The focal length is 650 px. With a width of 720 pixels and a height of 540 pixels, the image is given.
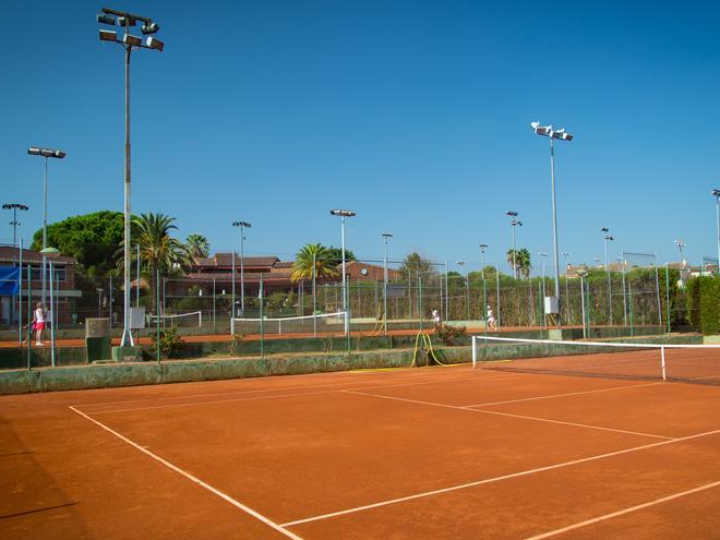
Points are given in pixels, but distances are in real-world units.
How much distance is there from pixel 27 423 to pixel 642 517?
9.79 m

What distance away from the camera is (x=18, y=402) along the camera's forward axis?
14.2m

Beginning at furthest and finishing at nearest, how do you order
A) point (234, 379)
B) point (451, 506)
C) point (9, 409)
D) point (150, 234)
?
point (150, 234), point (234, 379), point (9, 409), point (451, 506)

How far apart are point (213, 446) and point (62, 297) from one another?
79.4 ft

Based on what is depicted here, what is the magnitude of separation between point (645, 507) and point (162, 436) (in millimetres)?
6780

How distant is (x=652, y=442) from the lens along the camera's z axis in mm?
8145

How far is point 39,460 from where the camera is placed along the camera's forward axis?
800 centimetres

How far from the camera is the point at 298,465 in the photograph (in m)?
7.50

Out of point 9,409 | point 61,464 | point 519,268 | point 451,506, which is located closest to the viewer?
point 451,506

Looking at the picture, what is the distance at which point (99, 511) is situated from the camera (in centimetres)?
585

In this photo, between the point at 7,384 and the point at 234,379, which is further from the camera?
the point at 234,379

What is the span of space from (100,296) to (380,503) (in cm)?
2537

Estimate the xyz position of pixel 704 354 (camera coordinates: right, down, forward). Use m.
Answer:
(13.24, 3.24, 24.36)

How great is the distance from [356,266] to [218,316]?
151 ft

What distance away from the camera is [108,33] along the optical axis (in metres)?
18.7

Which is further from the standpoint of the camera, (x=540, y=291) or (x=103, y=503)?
(x=540, y=291)

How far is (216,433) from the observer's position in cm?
977

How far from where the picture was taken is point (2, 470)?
7.51m

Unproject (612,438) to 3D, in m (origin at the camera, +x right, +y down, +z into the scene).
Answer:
(3.39, 2.25, 8.54)

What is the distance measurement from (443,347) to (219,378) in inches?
314

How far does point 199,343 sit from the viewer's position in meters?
21.2

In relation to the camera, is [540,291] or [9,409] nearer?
[9,409]

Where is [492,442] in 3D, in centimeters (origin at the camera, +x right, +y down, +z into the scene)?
(176, 229, 850)
